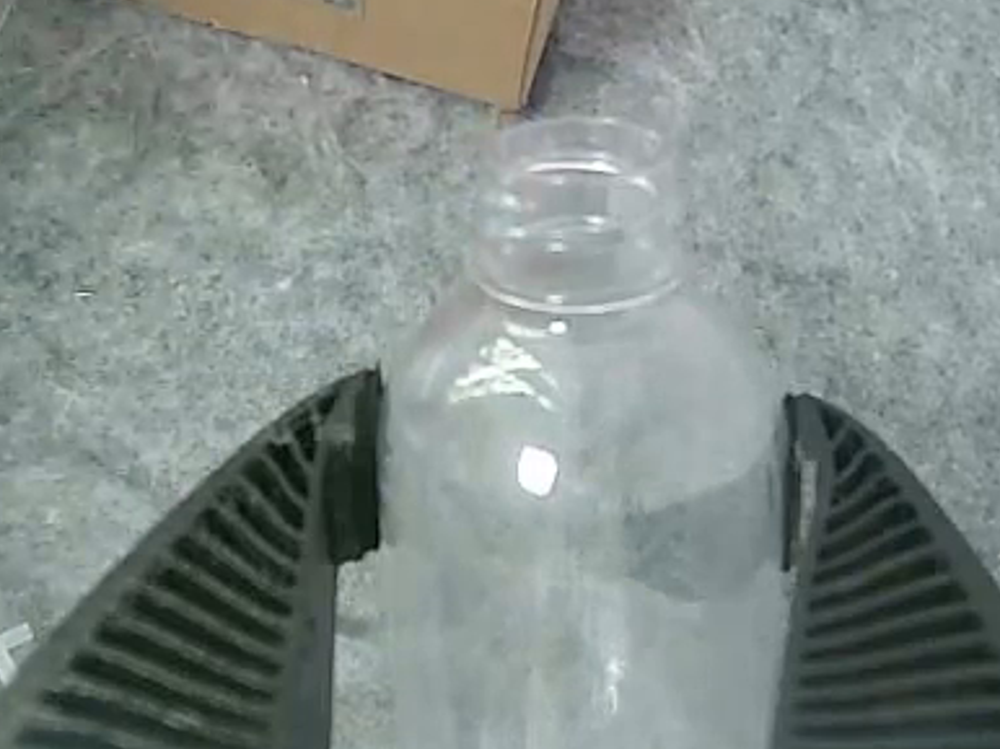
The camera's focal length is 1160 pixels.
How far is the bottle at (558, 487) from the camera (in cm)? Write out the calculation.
Actual span ≈ 4.6 cm
Endpoints: (382, 487), (781, 487)
Span in the image = 781 - 382 = 399 px
Distance from the camera = focal length · actual span / span in the image = 1160 · 4.6 / 399 = 13.4 cm
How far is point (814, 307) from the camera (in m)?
0.24
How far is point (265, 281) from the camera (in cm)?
23.4
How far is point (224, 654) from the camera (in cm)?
9.1
